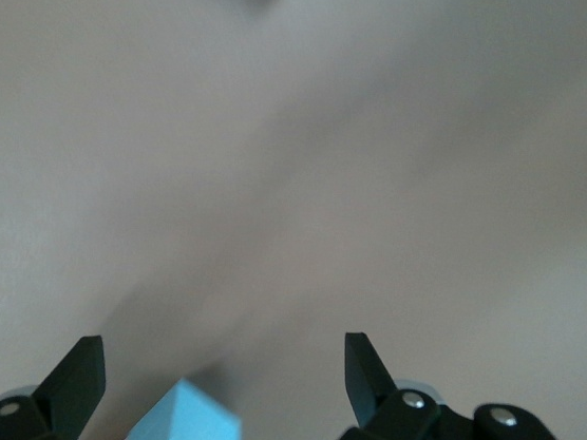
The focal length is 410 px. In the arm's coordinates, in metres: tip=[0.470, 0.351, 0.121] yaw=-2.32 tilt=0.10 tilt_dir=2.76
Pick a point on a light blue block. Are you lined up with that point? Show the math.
Light blue block: at (185, 419)
Where the gripper would land: (228, 240)
Error right in the picture ~ -0.031 m
Error up in the picture ~ -0.121 m
Picture right, in the arm's axes = (cos(yaw), sin(yaw)) = (cos(-2.32), sin(-2.32)) = (-0.681, -0.732)
Picture up, in the arm's axes = (-sin(yaw), cos(yaw)) = (0.732, -0.681)
Move = error right * picture right + error up * picture up = -0.031 * (-0.681, -0.732) + (-0.121) * (0.732, -0.681) = (-0.067, 0.105) m
Goal = tip + move = (0.470, 0.351) + (-0.067, 0.105) = (0.403, 0.456) m
Distance to move = sqrt((-0.067)**2 + 0.105**2) = 0.125 m
Lined up (within 0.02 m)? 0.125 >= 0.02, so no
